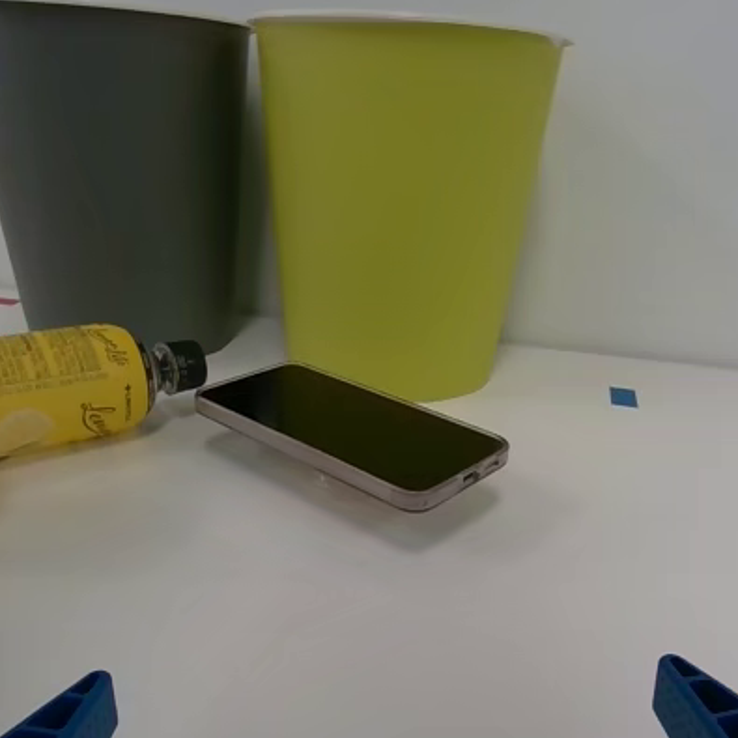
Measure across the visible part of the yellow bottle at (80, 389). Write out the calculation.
Real size ≈ 6.4 cm
Opposite edges: (72, 327), (88, 442)
Apparent size = sqrt((88 - 72)^2 + (442 - 327)^2) = 116 px
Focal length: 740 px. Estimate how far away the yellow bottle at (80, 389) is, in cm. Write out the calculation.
Distance = focal length * real size / apparent size = 740 * 6.4 / 116 = 40.8 cm
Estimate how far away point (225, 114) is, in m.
0.498
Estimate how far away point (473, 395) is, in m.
0.533
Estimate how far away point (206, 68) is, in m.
0.464
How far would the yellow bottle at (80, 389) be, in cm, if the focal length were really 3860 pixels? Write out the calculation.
Distance = focal length * real size / apparent size = 3860 * 6.4 / 116 = 213.0 cm
